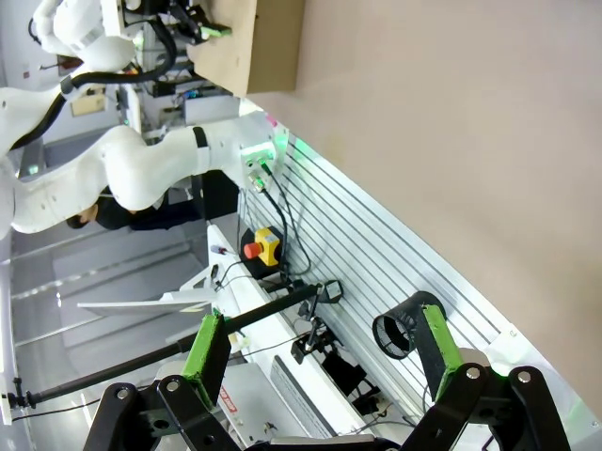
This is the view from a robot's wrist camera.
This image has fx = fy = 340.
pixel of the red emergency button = <256, 248>
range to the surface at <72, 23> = 14.8 inches
